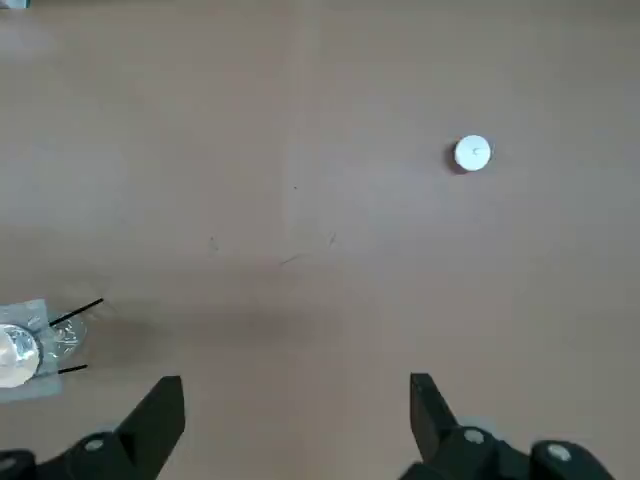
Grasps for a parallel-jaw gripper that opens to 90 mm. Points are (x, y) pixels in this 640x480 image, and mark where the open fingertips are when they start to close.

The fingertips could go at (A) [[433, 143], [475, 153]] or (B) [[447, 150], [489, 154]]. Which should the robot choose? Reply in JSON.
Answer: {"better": "B", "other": "finger_hits_object"}

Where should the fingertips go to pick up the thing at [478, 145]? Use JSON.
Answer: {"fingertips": [[458, 134], [477, 176]]}

